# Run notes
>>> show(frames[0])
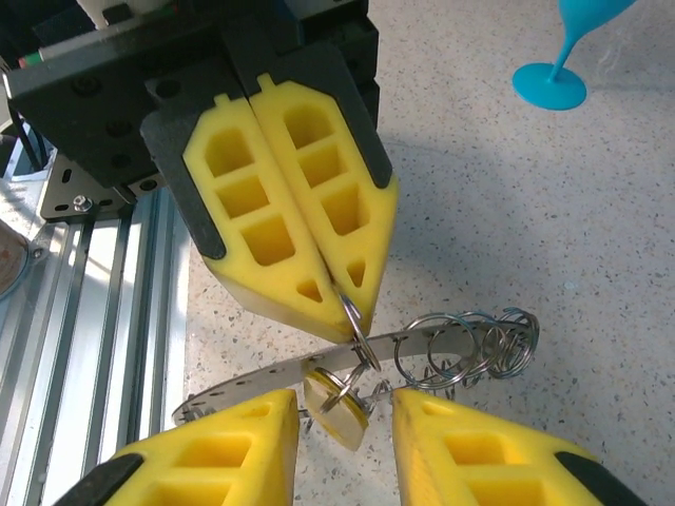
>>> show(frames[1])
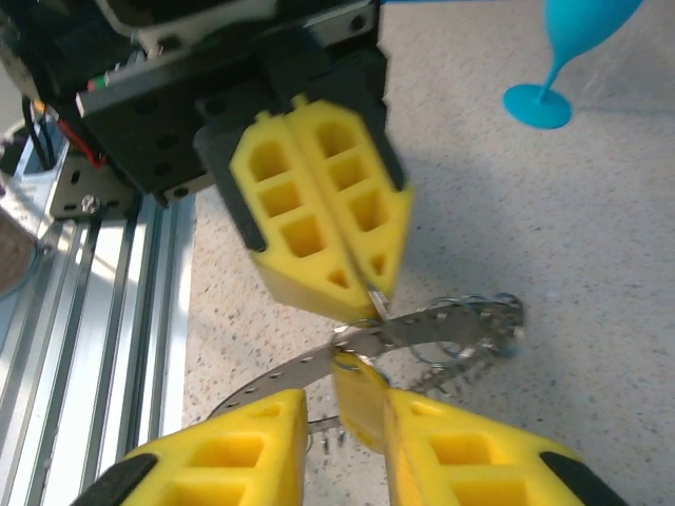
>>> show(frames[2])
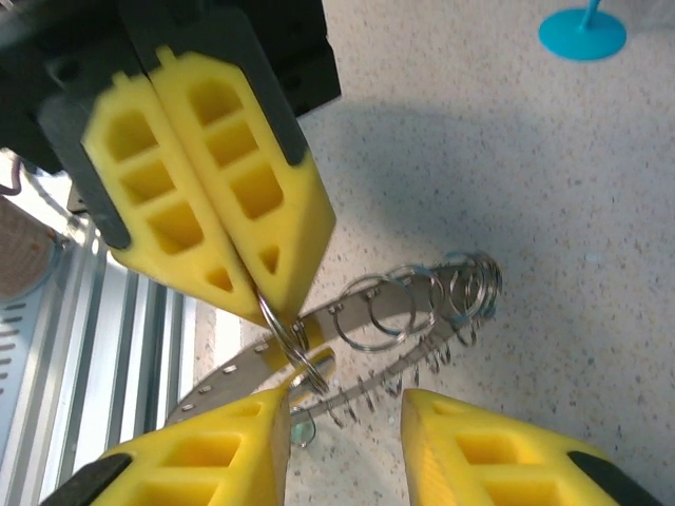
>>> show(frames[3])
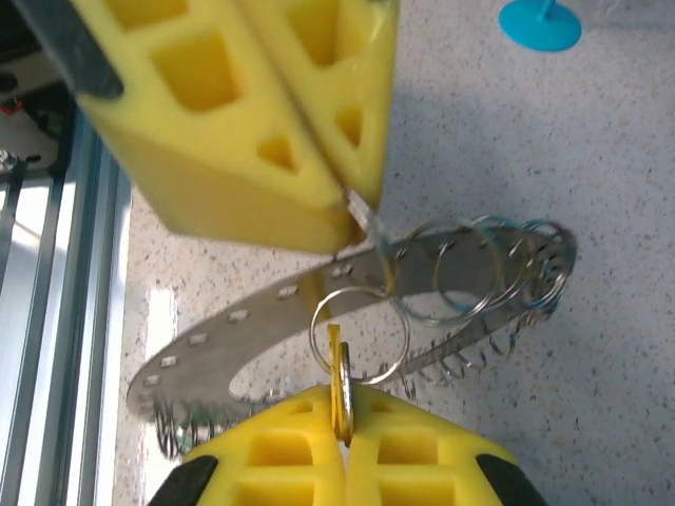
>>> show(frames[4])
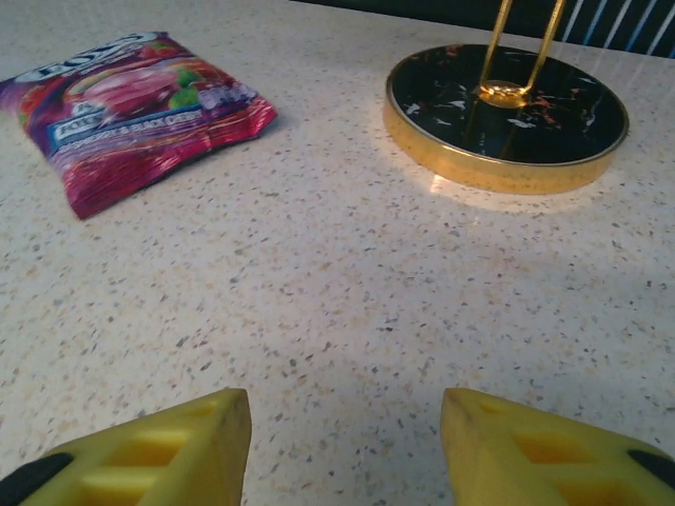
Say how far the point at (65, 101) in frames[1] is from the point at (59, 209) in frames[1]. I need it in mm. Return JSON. {"answer_mm": 91}
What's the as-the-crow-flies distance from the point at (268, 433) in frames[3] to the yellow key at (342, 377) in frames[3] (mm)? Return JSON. {"answer_mm": 17}
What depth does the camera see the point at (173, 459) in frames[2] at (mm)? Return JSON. {"answer_mm": 67}
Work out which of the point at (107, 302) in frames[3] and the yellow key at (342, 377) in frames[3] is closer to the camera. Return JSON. {"answer": "yellow key at (342, 377) in frames[3]"}
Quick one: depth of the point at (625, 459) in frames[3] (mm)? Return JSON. {"answer_mm": 223}
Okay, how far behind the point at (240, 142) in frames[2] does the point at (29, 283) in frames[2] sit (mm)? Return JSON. {"answer_mm": 221}
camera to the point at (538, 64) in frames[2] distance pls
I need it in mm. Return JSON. {"answer_mm": 370}
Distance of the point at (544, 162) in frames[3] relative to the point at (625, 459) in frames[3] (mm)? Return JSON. {"answer_mm": 201}
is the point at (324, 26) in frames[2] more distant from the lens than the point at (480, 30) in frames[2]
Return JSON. {"answer": false}
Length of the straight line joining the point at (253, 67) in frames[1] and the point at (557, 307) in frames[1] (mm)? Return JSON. {"answer_mm": 292}
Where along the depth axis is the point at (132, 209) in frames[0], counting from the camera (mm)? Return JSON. {"answer_mm": 341}
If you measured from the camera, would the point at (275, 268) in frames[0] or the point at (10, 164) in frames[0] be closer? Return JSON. {"answer": "point at (275, 268) in frames[0]"}
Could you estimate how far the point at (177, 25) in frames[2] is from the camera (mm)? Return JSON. {"answer_mm": 92}
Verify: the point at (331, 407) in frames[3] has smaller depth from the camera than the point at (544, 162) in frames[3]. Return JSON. {"answer": true}
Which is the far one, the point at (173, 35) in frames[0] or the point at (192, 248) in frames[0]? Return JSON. {"answer": "point at (192, 248) in frames[0]"}
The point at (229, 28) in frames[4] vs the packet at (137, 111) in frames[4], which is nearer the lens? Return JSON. {"answer": "packet at (137, 111) in frames[4]"}
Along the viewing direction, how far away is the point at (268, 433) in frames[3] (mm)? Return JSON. {"answer_mm": 71}
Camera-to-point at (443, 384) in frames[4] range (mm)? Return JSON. {"answer_mm": 162}
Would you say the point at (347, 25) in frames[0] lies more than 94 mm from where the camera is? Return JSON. {"answer": true}
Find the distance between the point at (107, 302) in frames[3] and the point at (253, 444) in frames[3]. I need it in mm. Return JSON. {"answer_mm": 234}
